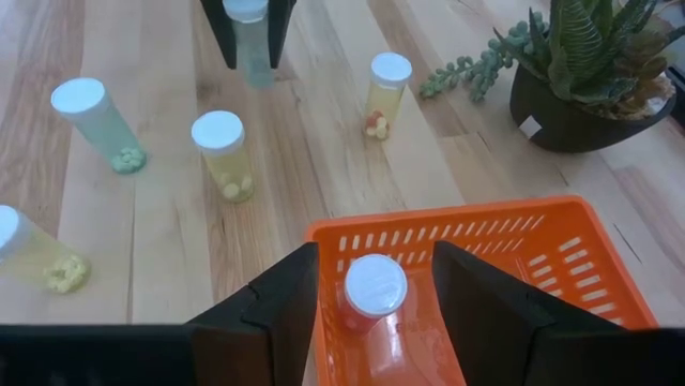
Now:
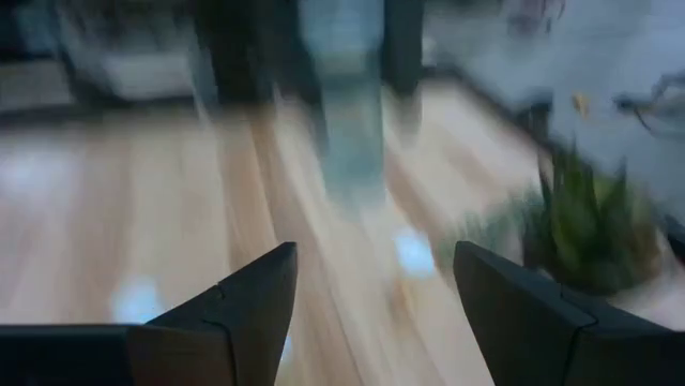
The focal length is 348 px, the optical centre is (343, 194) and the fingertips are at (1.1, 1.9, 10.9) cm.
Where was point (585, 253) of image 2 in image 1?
[581, 81]
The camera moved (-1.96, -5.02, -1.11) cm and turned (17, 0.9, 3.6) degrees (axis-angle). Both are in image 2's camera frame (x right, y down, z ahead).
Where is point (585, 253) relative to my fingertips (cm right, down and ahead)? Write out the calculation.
Same point in image 1: (581, 81)
Lens distortion: small
Without the rotation = (581, 81) rotated by (-17, -0.9, -3.6) degrees = (557, 175)
Shift in y = 175 − 253 = -78 px
Pixels from centre = 175 − 194 = -19 px
Depth = (focal length × move down − pixels from centre × move ahead) / shift = (348 × (-5.02) − (-19) × (-1.11)) / (-78) = (-1746.96 − 21.09) / (-78) = -1768.05 / (-78) = 22.7 cm
Right of the camera ≈ 16.0 cm
Down from the camera ≈ 3.9 cm
From the fingertips = (right, down, depth) − fingertips = (16.0, 3.9, 22.7) − (1.1, 1.9, 10.9) = (14.9, 2.0, 11.8) cm
Would closing now pinch that exact spot? no
